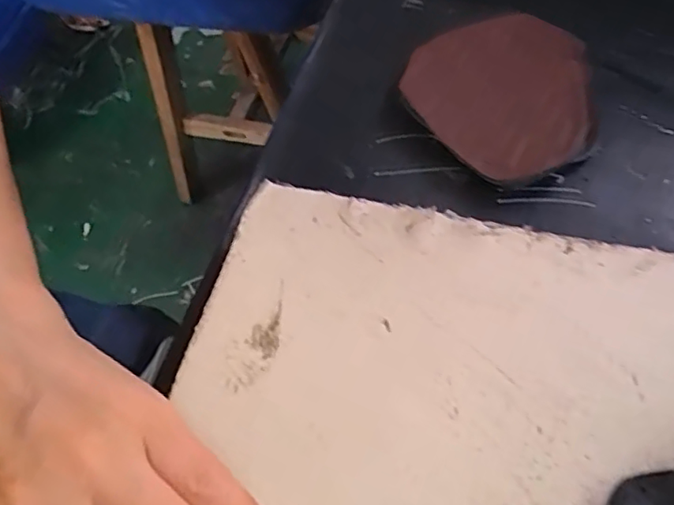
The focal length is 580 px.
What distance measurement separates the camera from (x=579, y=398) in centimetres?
20.7

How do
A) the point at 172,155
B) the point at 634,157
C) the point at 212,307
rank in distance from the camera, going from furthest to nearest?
1. the point at 172,155
2. the point at 634,157
3. the point at 212,307

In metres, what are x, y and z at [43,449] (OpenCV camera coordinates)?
(-0.084, 0.057, 0.183)

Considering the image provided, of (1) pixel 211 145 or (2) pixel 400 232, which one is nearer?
(2) pixel 400 232

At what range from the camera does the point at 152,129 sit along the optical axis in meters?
1.322

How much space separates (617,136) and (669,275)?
0.096 m

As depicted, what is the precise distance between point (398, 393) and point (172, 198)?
1.099 m

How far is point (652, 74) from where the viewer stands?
1.014 ft

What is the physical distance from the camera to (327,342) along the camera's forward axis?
0.229 m

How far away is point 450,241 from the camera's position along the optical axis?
243 mm

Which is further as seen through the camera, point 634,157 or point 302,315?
point 634,157

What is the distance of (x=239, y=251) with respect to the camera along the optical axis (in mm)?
252

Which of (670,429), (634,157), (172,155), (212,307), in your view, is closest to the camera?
(670,429)

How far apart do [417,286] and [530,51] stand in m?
0.157

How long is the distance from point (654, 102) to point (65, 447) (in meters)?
0.312

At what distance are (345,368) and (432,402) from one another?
0.115 feet

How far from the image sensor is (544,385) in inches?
8.29

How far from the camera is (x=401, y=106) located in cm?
30.1

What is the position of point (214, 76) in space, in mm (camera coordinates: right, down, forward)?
(-297, -434, 1433)

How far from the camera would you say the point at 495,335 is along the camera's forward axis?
0.222 m

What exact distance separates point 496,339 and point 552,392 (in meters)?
0.028

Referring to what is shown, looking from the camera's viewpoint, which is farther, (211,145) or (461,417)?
(211,145)

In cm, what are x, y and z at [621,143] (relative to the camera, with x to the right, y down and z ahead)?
(15.0, -5.7, 28.6)
